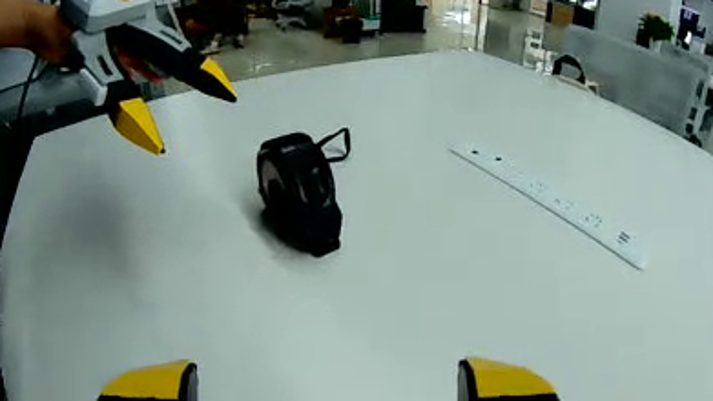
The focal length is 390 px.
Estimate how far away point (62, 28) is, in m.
0.264
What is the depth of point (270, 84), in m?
0.737
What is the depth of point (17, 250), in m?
0.313
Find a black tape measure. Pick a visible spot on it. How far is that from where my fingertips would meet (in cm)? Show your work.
Where the fingertips would meet: at (343, 358), depth ~ 12.5 cm
Black tape measure: at (298, 188), depth ~ 31.1 cm
Ahead = object depth - fingertip depth = 31.1 - 12.5 = 18.6 cm
Right of the fingertips ~ -3.1 cm
Down from the fingertips ~ -5.7 cm
Distance = sqrt(ahead**2 + right**2 + down**2) = sqrt(18.6**2 + (-3.1)**2 + (-5.7)**2) = 19.7 cm
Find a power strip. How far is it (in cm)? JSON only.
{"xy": [613, 237], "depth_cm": 34.0}
